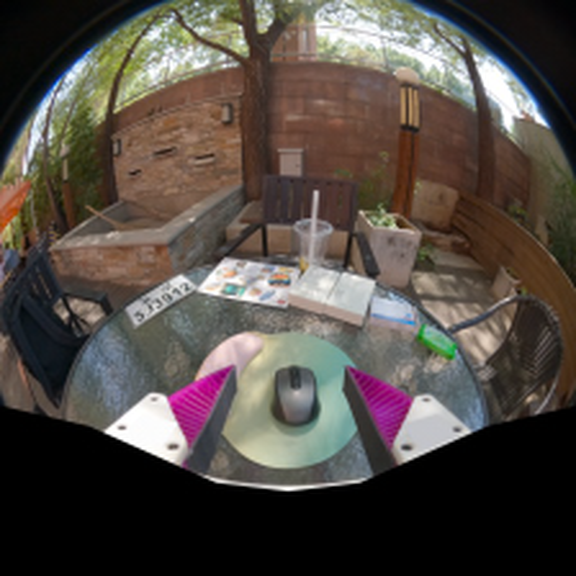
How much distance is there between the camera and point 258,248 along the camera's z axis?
2.233 meters

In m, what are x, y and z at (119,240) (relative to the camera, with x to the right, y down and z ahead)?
(-1.466, -0.407, 1.509)

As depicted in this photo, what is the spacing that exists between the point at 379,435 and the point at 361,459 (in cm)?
21.3

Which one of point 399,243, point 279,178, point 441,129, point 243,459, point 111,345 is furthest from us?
point 441,129

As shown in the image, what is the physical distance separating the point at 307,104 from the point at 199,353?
3.317 metres

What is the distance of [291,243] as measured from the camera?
2.206m

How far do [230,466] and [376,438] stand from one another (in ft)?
0.750

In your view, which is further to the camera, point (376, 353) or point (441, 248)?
point (441, 248)

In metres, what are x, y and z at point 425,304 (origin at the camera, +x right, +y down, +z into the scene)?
(1.109, 0.141, 1.572)

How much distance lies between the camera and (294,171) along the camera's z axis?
2835 millimetres

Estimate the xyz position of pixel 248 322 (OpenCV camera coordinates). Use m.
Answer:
(-0.075, 0.066, 0.413)

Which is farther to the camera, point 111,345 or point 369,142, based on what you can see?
point 369,142

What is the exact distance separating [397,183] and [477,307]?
1402 mm

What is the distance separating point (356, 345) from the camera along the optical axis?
36.8 cm

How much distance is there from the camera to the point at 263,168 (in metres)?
2.782

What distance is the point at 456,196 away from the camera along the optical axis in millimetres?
2546

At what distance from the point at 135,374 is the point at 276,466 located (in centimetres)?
27.2

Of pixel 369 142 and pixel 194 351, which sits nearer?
pixel 194 351

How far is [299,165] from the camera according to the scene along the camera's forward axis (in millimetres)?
2781

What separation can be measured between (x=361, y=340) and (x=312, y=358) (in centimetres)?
9.8

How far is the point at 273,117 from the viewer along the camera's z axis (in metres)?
2.477

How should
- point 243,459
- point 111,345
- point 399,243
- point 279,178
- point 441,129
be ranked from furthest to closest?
point 441,129, point 399,243, point 279,178, point 111,345, point 243,459

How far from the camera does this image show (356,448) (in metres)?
0.221
